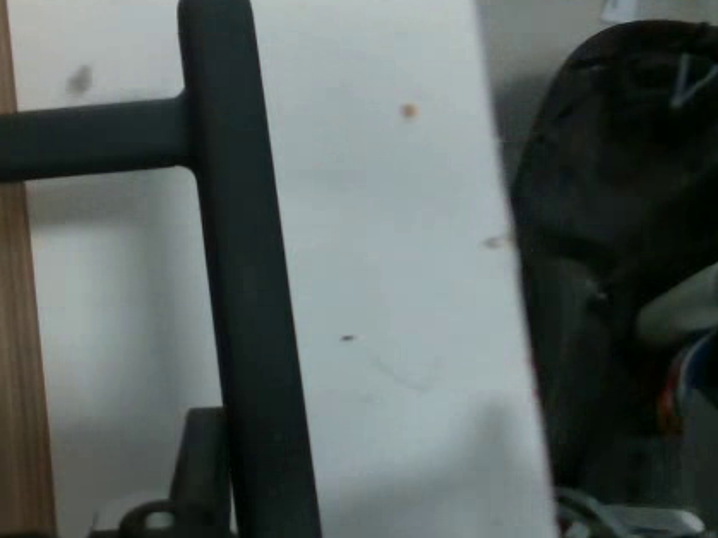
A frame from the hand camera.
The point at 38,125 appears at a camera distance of 18.0 centimeters.
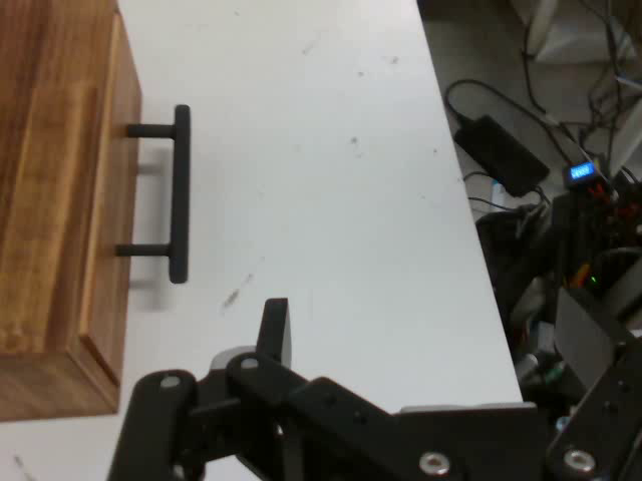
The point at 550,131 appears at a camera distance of 172.0 centimeters.
